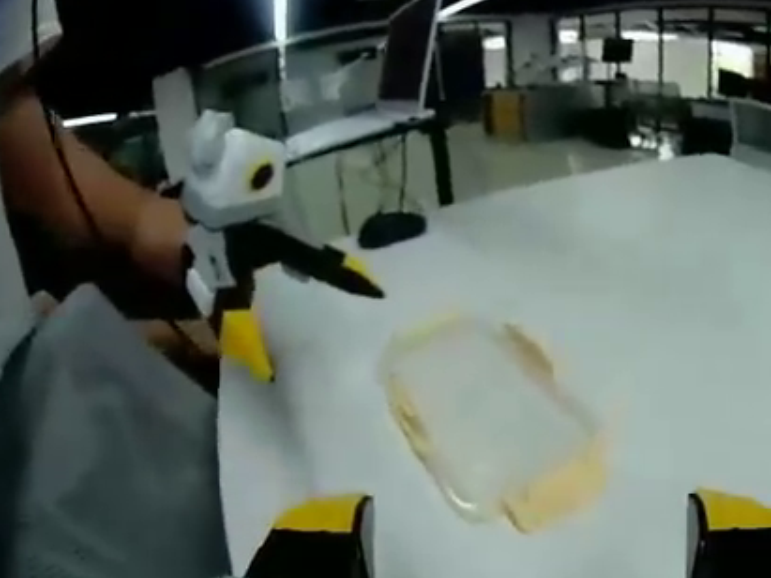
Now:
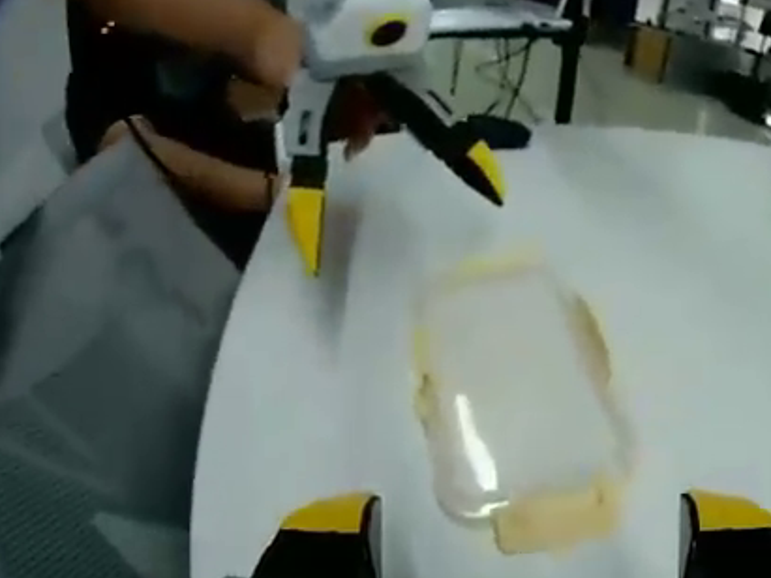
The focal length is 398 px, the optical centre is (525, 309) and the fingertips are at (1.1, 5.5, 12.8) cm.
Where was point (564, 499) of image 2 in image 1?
[556, 473]
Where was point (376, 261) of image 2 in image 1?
[328, 352]
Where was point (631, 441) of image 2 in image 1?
[598, 424]
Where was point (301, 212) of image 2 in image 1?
[242, 329]
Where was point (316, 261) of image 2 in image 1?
[270, 367]
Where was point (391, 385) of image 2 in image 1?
[383, 438]
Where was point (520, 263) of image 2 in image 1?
[453, 319]
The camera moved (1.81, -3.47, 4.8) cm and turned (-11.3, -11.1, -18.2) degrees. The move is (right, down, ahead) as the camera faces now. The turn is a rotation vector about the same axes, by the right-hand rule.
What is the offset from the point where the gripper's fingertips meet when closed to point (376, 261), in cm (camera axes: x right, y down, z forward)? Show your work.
In image 1: (328, 352)
Lens distortion: too large to triangulate
Depth ≈ 29.7 cm
Right of the camera ≈ -11.8 cm
Down from the camera ≈ -3.8 cm
From the fingertips = (right, down, depth) − fingertips = (-11.8, -3.8, 29.7) − (1.1, 5.5, 12.8) = (-12.9, -9.3, 16.9) cm
Between the fingers? no
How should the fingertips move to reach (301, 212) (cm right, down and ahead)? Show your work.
In image 1: (242, 329)
Lens distortion: too large to triangulate
Depth ≈ 19.1 cm
Right of the camera ≈ -12.5 cm
Down from the camera ≈ -5.4 cm
From the fingertips = (right, down, depth) − fingertips = (-12.5, -5.4, 19.1) − (1.1, 5.5, 12.8) = (-13.6, -10.9, 6.3) cm
Between the fingers? no
